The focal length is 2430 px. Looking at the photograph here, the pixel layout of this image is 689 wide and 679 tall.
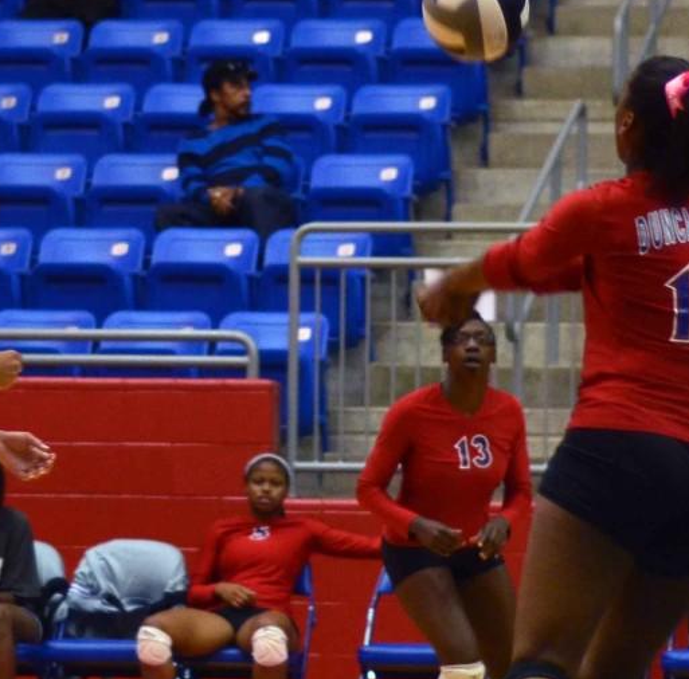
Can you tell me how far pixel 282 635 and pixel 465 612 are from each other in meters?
1.49

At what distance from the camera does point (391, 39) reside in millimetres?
14789

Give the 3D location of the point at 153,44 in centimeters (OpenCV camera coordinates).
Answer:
(-117, -181, 1482)

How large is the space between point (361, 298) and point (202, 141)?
5.26ft

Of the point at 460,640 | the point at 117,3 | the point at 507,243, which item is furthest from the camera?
the point at 117,3

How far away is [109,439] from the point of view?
11.8m

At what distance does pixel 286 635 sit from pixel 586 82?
5.48 metres

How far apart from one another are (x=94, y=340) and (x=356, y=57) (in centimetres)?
338

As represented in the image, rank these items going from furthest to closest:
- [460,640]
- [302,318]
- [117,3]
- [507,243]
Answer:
[117,3] → [302,318] → [460,640] → [507,243]

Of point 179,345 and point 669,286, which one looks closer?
point 669,286

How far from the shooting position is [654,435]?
17.3ft

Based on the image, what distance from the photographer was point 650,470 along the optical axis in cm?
523

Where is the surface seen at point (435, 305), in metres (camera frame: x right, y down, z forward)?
(0.20, -0.07, 5.27)

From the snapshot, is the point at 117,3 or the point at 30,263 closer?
the point at 30,263

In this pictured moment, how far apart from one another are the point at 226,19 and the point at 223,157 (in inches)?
100

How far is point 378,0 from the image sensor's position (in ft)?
50.0

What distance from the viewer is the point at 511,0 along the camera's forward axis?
7.49 metres

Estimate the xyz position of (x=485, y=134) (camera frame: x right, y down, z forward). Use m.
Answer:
(0.84, -1.22, 14.48)

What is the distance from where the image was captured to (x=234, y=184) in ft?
42.4

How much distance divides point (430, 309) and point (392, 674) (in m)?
5.94

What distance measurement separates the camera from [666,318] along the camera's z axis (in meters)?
5.36

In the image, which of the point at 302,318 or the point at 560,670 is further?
the point at 302,318

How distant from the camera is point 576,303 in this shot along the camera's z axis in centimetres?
1219
